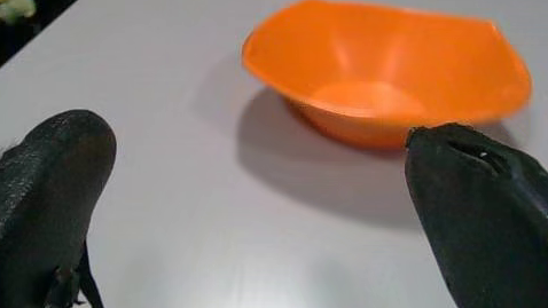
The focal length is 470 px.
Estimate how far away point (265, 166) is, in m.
0.30
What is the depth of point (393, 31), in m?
0.37
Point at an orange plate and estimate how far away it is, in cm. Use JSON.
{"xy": [373, 71], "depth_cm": 37.2}
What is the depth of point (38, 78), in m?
0.41
